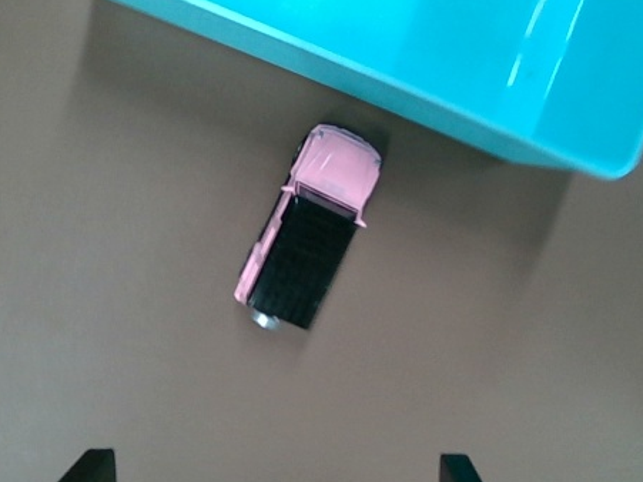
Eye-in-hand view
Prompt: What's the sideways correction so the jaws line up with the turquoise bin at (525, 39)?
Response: 15.2 centimeters right.

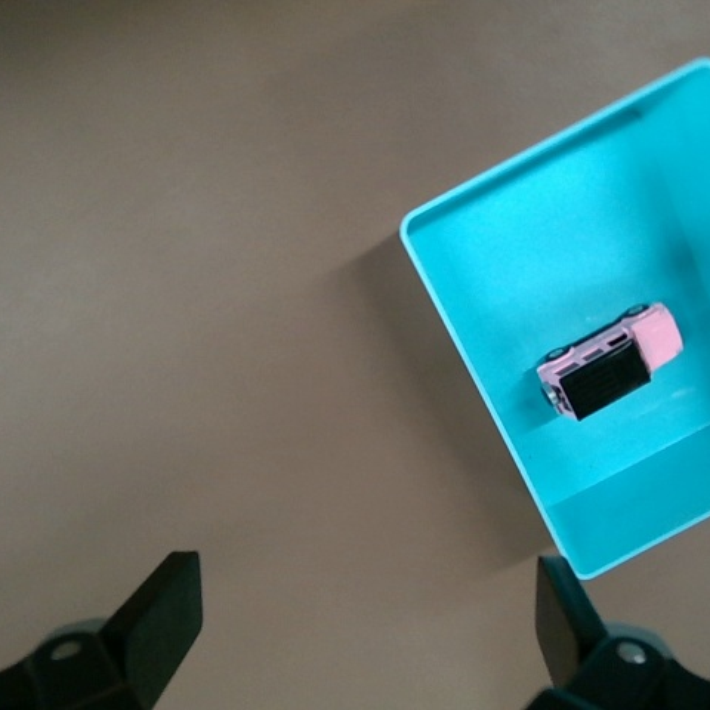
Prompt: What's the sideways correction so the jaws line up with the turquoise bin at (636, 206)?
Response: 20.9 centimeters right.

